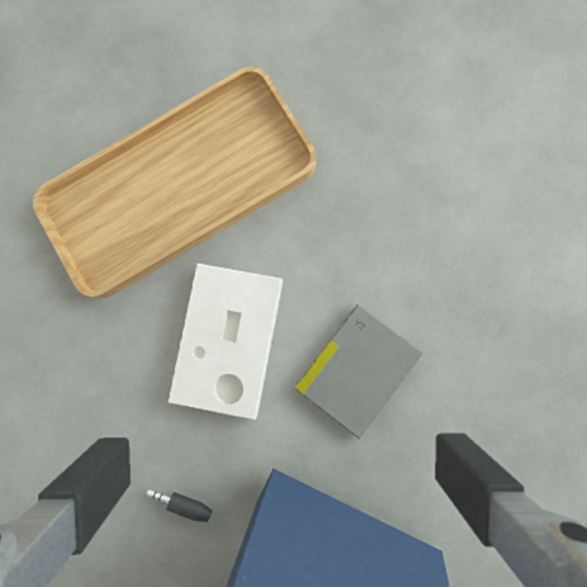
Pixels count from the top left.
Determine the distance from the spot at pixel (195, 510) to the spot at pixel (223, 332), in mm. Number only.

97

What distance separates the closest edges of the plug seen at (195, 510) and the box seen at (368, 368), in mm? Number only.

81

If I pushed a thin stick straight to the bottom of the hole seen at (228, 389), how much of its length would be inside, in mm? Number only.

6

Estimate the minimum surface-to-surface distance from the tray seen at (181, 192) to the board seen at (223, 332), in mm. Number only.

13

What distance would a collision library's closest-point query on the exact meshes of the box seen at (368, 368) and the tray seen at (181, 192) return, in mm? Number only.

79

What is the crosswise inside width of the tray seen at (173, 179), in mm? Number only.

70

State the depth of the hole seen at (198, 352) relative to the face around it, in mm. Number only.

3

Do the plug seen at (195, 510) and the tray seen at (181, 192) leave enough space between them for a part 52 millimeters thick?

Yep

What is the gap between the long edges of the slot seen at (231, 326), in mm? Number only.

9

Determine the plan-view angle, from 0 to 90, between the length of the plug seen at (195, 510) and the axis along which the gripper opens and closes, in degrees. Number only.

19

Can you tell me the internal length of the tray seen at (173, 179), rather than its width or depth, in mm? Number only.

153

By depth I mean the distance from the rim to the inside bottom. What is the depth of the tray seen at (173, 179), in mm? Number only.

8

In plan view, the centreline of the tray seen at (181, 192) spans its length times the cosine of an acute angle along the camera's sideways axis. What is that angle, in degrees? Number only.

31

